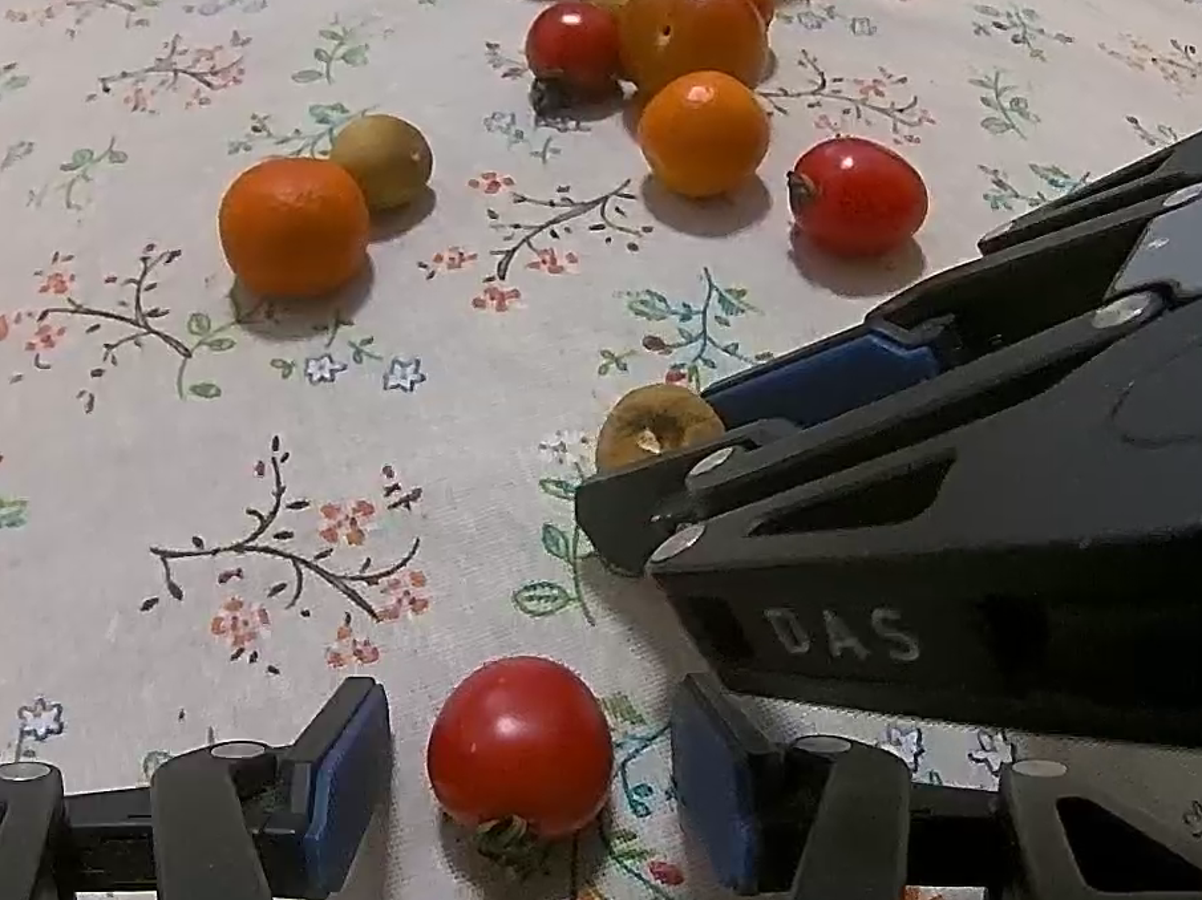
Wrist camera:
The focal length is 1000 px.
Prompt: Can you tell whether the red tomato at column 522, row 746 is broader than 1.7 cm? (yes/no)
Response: yes

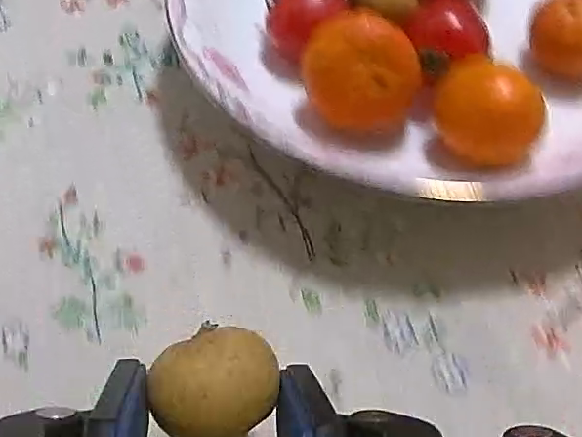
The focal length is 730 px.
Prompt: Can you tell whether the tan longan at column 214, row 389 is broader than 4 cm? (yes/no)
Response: no

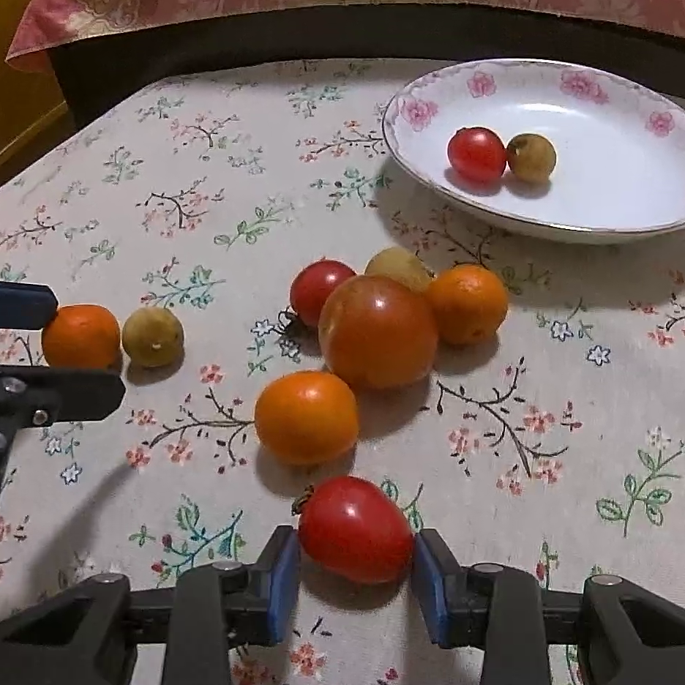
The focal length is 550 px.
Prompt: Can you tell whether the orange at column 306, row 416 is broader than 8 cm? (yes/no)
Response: no

